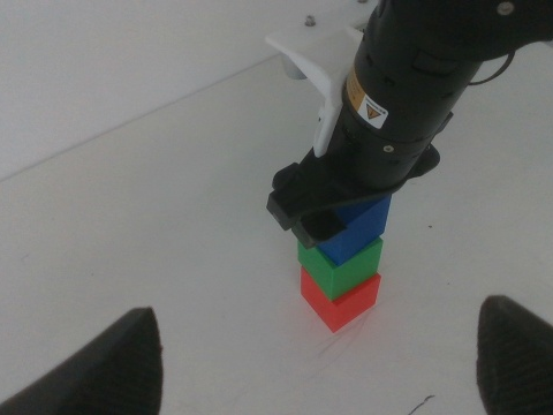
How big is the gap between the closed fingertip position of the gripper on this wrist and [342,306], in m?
0.331

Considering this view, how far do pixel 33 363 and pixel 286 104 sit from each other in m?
0.409

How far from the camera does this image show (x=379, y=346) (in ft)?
1.523

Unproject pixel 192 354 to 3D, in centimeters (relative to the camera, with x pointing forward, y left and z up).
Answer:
(47.6, 7.5, -13.2)

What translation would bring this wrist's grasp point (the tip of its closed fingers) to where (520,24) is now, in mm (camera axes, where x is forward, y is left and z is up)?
(65, -76, 95)

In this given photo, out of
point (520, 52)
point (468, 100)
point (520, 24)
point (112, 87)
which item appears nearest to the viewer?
point (520, 24)

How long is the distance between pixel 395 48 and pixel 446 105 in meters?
0.041

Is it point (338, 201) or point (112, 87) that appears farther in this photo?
point (112, 87)

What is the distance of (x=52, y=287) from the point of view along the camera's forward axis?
0.535m

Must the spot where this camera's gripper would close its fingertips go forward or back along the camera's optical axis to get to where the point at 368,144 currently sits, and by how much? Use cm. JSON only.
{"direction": "forward", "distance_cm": 15.3}

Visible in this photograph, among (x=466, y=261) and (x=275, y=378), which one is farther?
(x=466, y=261)

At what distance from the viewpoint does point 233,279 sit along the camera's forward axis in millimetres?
523

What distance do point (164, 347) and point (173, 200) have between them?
0.176m

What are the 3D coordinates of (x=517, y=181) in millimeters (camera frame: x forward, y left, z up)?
(569, -270, 29)

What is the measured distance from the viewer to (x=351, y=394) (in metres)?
0.440

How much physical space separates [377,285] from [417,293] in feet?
0.213

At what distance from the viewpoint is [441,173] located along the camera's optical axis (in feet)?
1.922

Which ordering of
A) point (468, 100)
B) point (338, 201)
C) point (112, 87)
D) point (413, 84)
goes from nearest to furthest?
point (413, 84)
point (338, 201)
point (112, 87)
point (468, 100)

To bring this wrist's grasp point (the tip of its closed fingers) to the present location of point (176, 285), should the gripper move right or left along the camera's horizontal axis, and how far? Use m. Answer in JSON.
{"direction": "left", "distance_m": 0.110}

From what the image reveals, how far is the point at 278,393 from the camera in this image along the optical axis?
1.466 ft

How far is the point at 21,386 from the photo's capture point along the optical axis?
472 mm

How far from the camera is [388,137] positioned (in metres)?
0.260

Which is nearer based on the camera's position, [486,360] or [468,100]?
[486,360]

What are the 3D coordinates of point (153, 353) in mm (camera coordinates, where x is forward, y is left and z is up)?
(114, 26, -31)

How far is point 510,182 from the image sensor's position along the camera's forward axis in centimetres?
56.9

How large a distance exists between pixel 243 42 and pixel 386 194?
1.412 ft

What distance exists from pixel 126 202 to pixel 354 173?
0.367 meters
